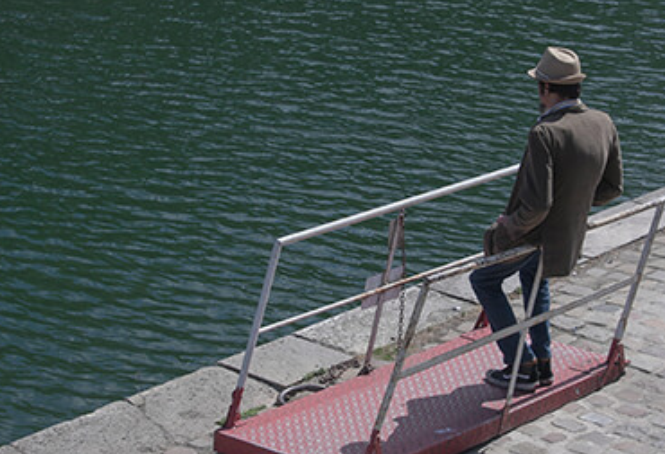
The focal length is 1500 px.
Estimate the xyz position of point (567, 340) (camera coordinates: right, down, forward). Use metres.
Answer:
(1.49, 0.72, 9.56)

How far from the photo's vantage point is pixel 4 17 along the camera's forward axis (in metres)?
19.1

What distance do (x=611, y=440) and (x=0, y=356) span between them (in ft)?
14.4

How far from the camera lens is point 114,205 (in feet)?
43.3

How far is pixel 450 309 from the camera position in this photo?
9914mm

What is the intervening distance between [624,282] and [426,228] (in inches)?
178

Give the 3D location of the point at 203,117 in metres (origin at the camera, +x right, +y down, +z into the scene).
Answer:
(-1.34, -1.15, 15.67)

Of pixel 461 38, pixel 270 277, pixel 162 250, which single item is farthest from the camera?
pixel 461 38

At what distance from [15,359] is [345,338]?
244cm

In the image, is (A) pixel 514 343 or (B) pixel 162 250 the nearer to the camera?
(A) pixel 514 343

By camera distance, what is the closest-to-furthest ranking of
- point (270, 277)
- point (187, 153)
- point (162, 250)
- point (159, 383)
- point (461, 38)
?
1. point (270, 277)
2. point (159, 383)
3. point (162, 250)
4. point (187, 153)
5. point (461, 38)

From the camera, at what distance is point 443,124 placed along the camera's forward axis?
15.9 metres

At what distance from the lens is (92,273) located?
11.7 meters

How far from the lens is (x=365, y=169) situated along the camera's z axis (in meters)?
14.4

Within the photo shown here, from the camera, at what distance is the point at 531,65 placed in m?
18.2

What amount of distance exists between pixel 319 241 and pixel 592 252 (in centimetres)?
259

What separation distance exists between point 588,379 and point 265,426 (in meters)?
1.99

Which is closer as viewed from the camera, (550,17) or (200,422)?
(200,422)

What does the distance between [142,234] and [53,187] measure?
55.9 inches

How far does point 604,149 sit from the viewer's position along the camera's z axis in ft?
25.8

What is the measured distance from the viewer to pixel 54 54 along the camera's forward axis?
1764 centimetres

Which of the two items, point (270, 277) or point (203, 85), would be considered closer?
point (270, 277)

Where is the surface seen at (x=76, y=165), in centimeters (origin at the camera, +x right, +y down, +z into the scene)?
(-242, -58, 1415)
